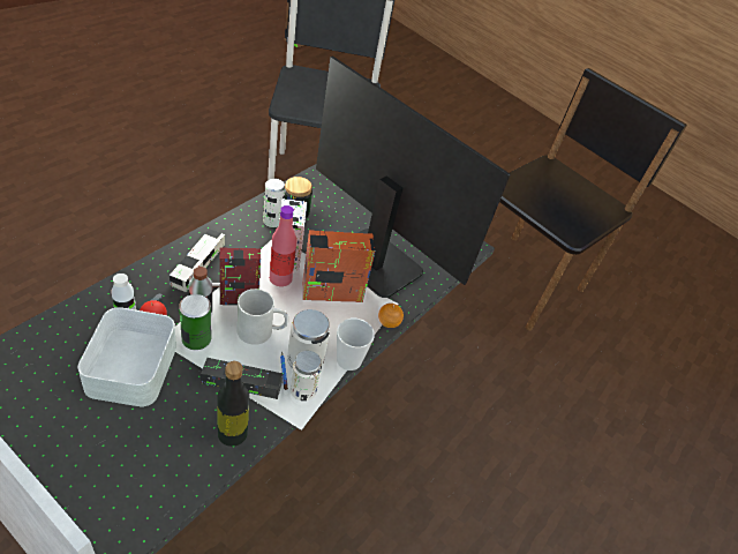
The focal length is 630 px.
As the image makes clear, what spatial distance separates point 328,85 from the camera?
154.1 centimetres

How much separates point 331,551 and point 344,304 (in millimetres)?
757

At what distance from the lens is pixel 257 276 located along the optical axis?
58.10 inches

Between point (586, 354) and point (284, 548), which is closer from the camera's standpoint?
point (284, 548)

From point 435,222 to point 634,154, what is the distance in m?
1.228

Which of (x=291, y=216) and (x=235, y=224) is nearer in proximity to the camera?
(x=291, y=216)

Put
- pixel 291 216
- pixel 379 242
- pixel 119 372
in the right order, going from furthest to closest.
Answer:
pixel 379 242
pixel 291 216
pixel 119 372

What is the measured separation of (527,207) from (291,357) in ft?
4.215

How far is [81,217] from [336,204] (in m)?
1.286

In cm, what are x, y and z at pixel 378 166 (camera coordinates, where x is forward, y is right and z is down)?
(153.8, 2.4, -26.7)

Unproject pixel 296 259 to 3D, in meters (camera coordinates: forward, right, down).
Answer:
(1.621, -0.184, -0.046)

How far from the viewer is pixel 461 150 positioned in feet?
4.371

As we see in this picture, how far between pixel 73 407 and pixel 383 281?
78.4cm

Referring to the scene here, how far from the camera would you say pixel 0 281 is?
90.12 inches

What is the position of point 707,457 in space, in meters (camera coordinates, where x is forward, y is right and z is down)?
(2.269, 1.212, 0.646)

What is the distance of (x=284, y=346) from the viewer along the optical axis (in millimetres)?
1477

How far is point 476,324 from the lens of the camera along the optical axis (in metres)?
2.527

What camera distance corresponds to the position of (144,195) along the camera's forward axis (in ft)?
8.940

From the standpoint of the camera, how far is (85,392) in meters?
1.302

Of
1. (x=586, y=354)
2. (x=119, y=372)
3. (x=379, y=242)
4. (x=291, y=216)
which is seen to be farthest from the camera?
(x=586, y=354)

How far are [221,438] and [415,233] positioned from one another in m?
0.654

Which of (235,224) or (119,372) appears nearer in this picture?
(119,372)

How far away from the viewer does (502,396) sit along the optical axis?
7.563 feet
